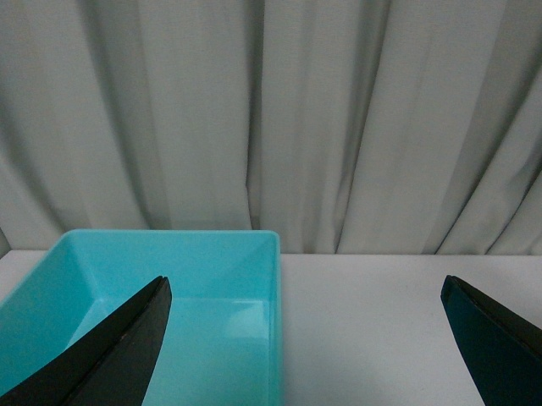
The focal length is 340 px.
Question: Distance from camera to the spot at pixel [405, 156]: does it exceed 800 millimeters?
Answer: No.

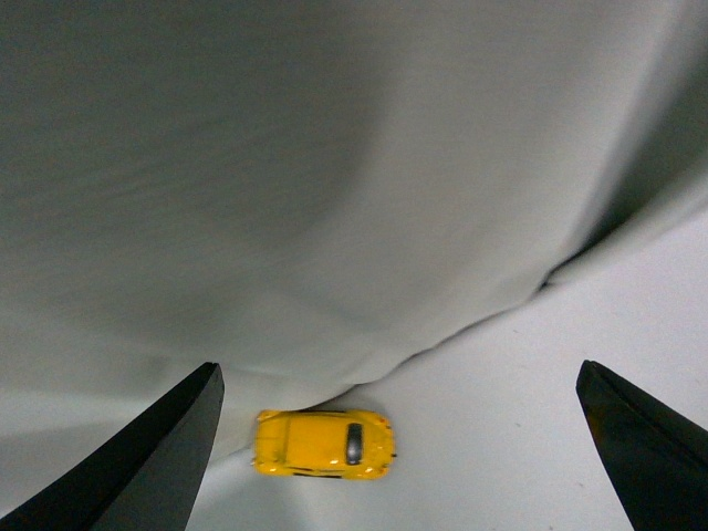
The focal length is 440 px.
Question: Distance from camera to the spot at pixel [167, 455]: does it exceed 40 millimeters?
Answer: Yes.

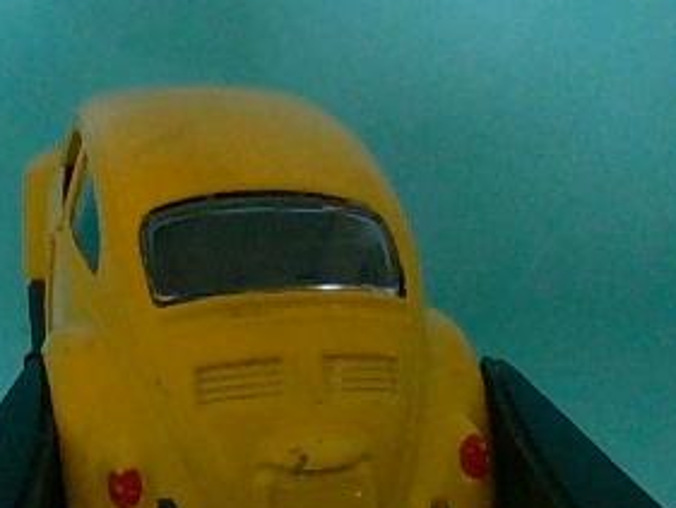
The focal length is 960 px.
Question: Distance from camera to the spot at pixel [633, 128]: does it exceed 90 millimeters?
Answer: Yes.

